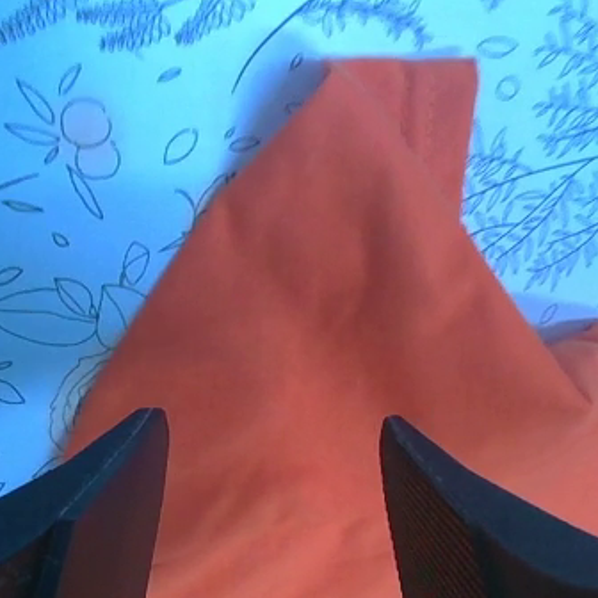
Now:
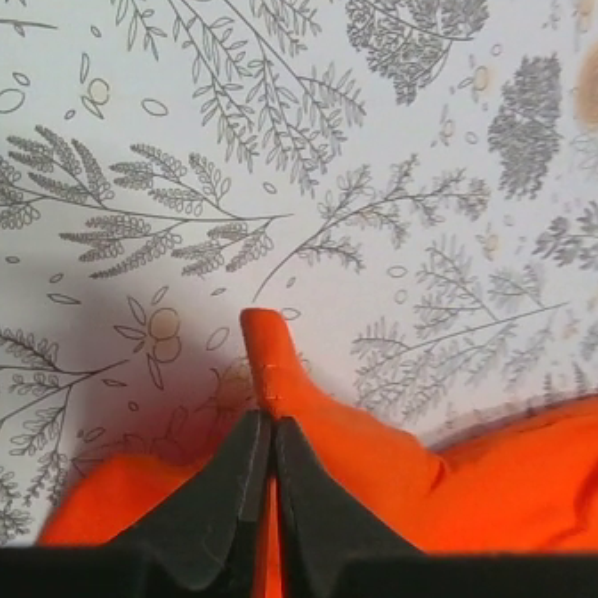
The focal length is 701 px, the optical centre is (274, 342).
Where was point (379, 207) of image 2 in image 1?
out of view
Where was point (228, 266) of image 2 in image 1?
[179, 35]
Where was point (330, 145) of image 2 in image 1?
out of view
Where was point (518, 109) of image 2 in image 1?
out of view
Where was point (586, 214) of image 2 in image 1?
out of view
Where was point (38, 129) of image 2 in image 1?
out of view
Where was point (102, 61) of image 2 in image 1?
out of view
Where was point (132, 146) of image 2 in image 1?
out of view
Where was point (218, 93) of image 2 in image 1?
out of view
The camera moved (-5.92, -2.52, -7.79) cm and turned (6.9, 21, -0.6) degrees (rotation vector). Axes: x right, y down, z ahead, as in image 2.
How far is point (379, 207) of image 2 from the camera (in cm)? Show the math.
Match in image 1: out of view, so can't triangulate
Depth ≈ 25.5 cm
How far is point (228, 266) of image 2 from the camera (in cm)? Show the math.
Match in image 1: (179, 35)
Lens distortion: small
Without the rotation = (179, 35) rotated by (-6.9, -21, 0.6) degrees = (-95, 98)
Parallax in x = -95 − 228 = -323 px
Pixels from centre = -95 − 274 = -369 px
Depth = (focal length × move right − pixels from centre × move ahead) / parallax = (701 × (-5.92) − (-369) × (-7.79)) / (-323) = (-4149.92 − 2874.51) / (-323) = -7024.43 / (-323) = 21.7 cm
